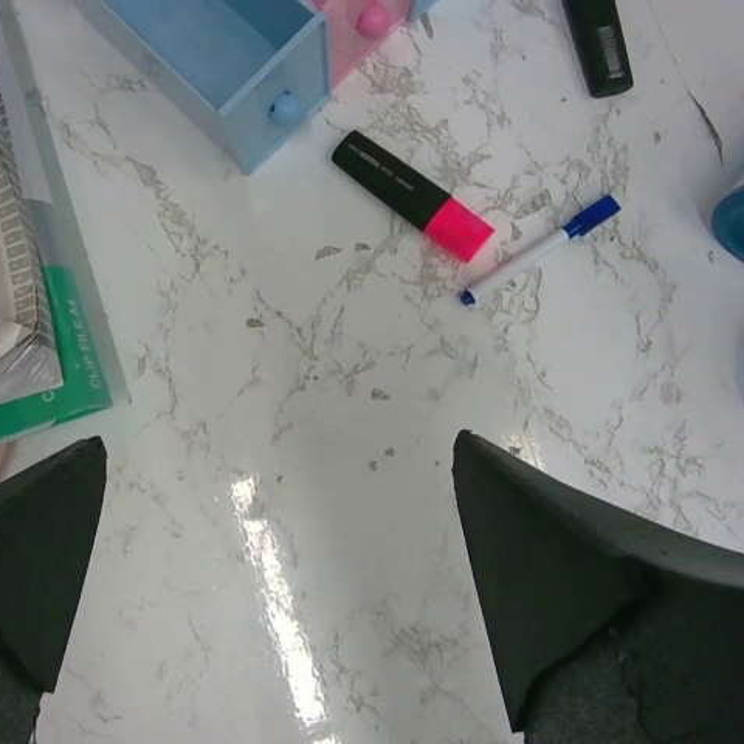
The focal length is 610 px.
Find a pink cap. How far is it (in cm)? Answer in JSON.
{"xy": [454, 228], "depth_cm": 34.9}
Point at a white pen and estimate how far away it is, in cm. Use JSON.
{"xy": [606, 208], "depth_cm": 34.9}
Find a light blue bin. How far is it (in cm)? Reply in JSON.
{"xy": [241, 65], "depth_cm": 38.7}
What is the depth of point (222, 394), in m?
0.363
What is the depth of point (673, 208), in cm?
35.9
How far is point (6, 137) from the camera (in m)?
0.340
